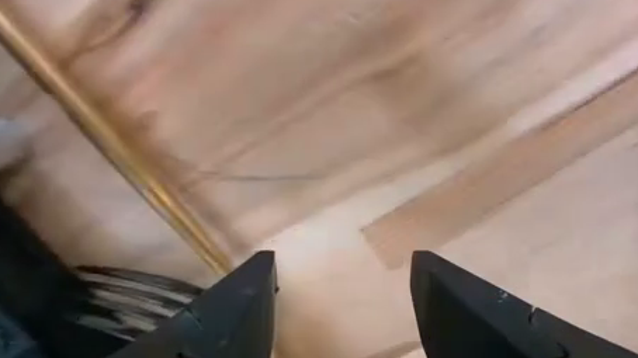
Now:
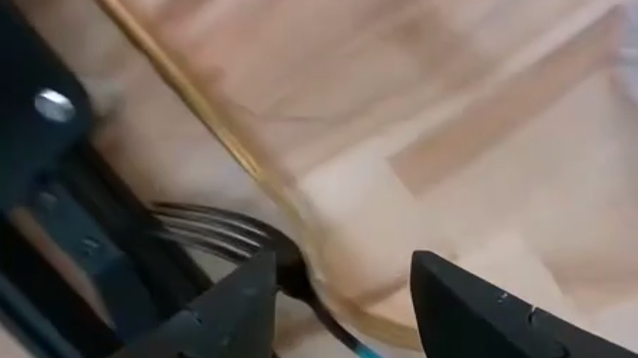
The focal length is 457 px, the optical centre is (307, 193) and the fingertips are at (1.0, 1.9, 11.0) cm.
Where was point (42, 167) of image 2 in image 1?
out of view
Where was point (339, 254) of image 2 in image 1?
[303, 331]
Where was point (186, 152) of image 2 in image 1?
[113, 210]
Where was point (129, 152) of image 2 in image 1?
[48, 206]
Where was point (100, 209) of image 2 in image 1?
[4, 287]
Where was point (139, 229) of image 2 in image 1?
[59, 309]
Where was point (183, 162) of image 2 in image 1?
[110, 221]
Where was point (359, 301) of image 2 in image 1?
out of view
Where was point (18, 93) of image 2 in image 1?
out of view
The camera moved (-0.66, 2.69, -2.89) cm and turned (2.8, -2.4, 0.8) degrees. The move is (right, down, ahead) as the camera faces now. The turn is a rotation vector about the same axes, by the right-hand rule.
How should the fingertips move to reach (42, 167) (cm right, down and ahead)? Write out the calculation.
Same point in image 1: out of view, so can't triangulate
Estimated depth ≈ 14.6 cm
Right of the camera = (x − centre x) × depth ÷ focal length = (42 − 307) × 14.6 ÷ 457 = -8.5 cm
Down from the camera = (y − centre y) × depth ÷ focal length = (167 − 193) × 14.6 ÷ 457 = -0.8 cm
Offset = (right, down, depth) − fingertips = (-8.5, -0.8, 14.6) − (1.0, 1.9, 11.0) = (-9.5, -2.7, 3.6) cm
If I closed now, would that point be between the fingertips? no
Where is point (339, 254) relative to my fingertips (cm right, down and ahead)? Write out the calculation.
Same point in image 1: (303, 331)
Lens distortion: small
Without the rotation = (303, 331) rotated by (-2.8, 2.4, -0.8) degrees = (324, 356)
Parallax in y = 356 − 254 = 102 px
Pixels from centre = 356 − 193 = 163 px
Depth = (focal length × move down − pixels from centre × move ahead) ÷ parallax = (457 × 2.69 − 163 × (-2.89)) ÷ 102 = (1229.33 − (-471.07)) ÷ 102 = 1700.4 ÷ 102 = 16.7 cm
Right of the camera = (x − centre x) × depth ÷ focal length = (339 − 307) × 16.7 ÷ 457 = 1.2 cm
Down from the camera = (y − centre y) × depth ÷ focal length = (254 − 193) × 16.7 ÷ 457 = 2.2 cm
Offset = (right, down, depth) − fingertips = (1.2, 2.2, 16.7) − (1.0, 1.9, 11.0) = (0.2, 0.3, 5.7) cm
If I closed now, would that point be between the fingertips? no
